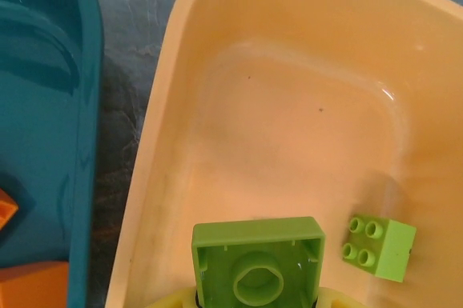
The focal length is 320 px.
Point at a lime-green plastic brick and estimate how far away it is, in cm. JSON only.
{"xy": [378, 245], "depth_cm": 17.0}
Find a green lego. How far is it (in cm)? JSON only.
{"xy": [257, 267], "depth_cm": 7.4}
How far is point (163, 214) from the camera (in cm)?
16.1
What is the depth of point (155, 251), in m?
0.162
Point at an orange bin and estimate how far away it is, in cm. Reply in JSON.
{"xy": [324, 109], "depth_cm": 18.7}
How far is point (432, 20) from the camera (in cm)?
13.6
